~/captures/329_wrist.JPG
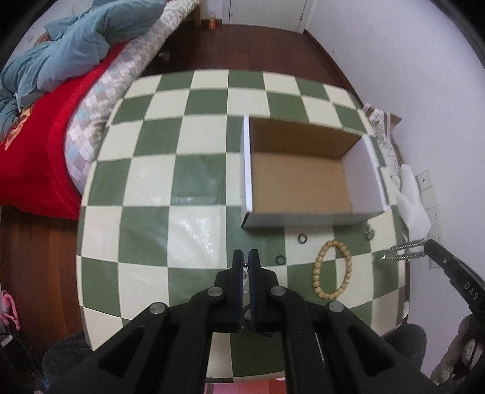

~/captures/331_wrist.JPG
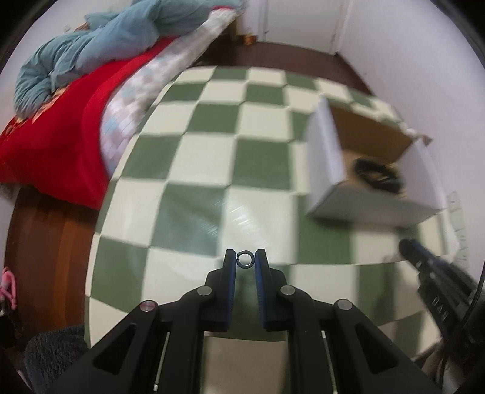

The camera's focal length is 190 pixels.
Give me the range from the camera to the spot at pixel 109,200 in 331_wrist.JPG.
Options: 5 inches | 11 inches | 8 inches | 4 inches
8 inches

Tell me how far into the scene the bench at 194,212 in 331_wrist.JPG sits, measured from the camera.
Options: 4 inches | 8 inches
8 inches

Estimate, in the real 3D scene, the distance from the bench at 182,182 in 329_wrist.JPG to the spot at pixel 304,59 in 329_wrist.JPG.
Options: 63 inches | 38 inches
63 inches

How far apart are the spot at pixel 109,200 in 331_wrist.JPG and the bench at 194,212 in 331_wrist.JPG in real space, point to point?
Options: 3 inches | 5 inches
5 inches

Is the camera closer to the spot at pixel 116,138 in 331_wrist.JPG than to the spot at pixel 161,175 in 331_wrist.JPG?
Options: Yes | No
No

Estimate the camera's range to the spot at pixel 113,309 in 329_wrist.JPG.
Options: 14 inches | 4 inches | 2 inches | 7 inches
7 inches

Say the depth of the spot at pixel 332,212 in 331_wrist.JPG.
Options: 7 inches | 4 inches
7 inches

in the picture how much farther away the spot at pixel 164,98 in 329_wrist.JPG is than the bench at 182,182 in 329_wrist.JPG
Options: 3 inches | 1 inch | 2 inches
2 inches

